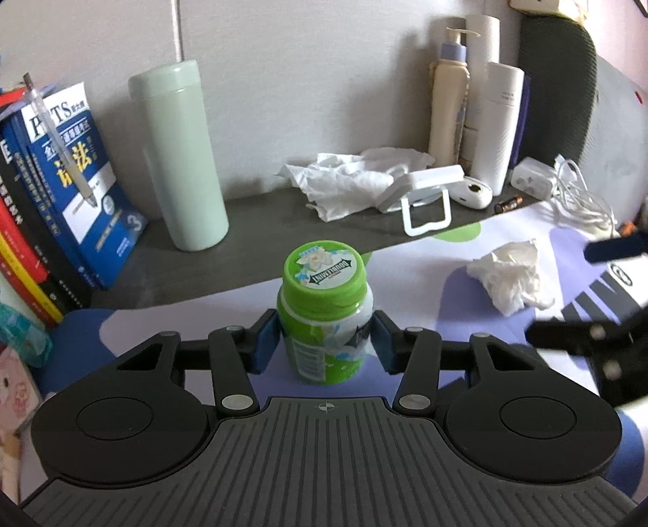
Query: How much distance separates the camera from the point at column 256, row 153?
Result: From where the picture was taken, the point at column 256, row 153 is about 12.7 inches away.
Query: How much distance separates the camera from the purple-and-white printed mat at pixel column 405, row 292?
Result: From where the picture was taken, the purple-and-white printed mat at pixel column 405, row 292 is about 8.7 inches away.
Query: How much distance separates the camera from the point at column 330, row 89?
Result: From where the picture was taken, the point at column 330, row 89 is about 12.1 inches away.
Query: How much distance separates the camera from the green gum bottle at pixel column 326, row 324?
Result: From where the picture was taken, the green gum bottle at pixel column 326, row 324 is about 5.0 inches away.
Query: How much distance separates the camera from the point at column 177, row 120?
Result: From where the picture was taken, the point at column 177, row 120 is about 7.7 inches away.
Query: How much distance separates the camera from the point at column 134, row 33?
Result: From where the picture was taken, the point at column 134, row 33 is about 7.5 inches away.
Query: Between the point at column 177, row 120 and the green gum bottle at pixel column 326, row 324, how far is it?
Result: distance from the green gum bottle at pixel column 326, row 324 to the point at column 177, row 120 is roughly 7.3 inches
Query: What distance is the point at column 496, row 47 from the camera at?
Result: Relative to the camera, the point at column 496, row 47 sits at a depth of 10.8 inches.
